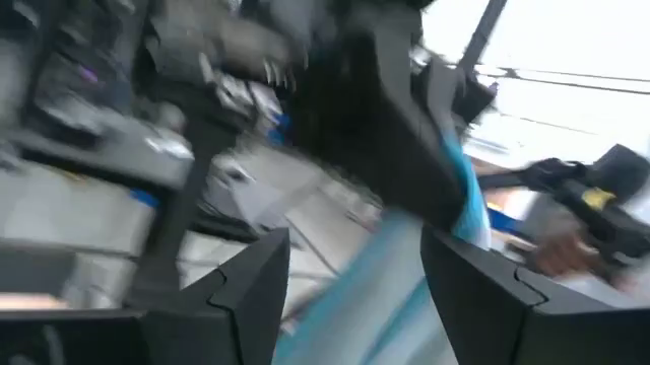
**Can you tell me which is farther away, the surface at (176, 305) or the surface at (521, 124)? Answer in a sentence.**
It's the surface at (521, 124).

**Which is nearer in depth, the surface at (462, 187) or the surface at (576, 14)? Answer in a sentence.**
Pretty sure it's the surface at (462, 187).

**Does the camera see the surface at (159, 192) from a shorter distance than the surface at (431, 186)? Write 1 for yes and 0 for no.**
0

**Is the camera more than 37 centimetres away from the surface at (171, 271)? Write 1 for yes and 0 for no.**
1

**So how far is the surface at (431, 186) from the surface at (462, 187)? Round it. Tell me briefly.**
About 1 centimetre apart.

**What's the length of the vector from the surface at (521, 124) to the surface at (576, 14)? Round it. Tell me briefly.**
Roughly 117 centimetres in a straight line.

